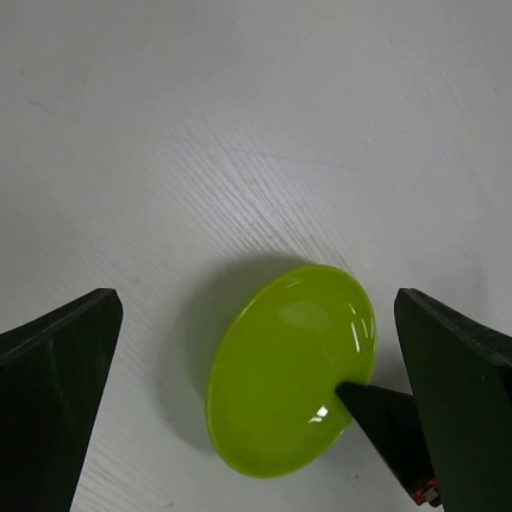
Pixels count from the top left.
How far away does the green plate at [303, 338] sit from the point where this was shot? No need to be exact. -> 34 centimetres
